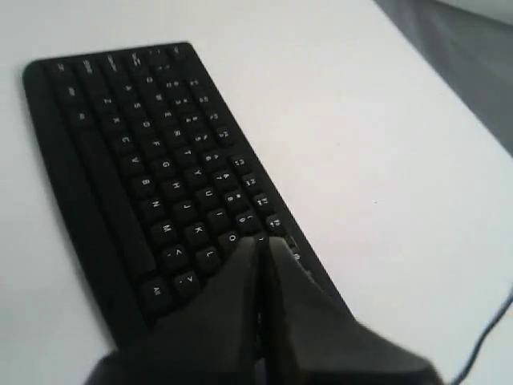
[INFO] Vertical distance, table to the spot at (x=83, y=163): 15mm
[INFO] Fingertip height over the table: 157mm
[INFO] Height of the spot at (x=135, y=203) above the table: 18mm
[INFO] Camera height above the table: 269mm
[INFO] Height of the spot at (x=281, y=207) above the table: 21mm
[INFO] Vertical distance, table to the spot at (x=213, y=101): 19mm
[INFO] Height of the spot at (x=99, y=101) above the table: 19mm
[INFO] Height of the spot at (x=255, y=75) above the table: 0mm
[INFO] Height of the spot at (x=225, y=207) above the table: 21mm
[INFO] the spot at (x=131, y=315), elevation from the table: 17mm
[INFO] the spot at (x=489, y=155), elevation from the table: 0mm
